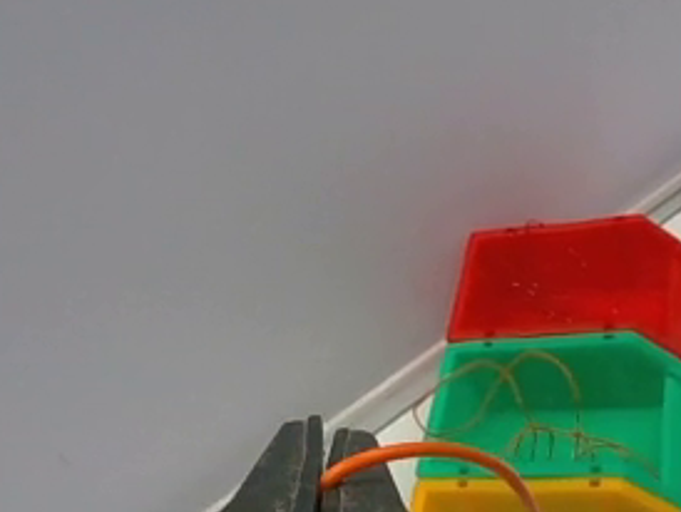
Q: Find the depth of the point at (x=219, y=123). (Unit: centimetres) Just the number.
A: 65.2
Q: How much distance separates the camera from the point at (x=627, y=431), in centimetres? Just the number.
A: 70.2
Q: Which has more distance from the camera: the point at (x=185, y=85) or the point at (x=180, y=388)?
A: point at (x=180, y=388)
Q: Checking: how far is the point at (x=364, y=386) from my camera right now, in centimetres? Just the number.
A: 82.9
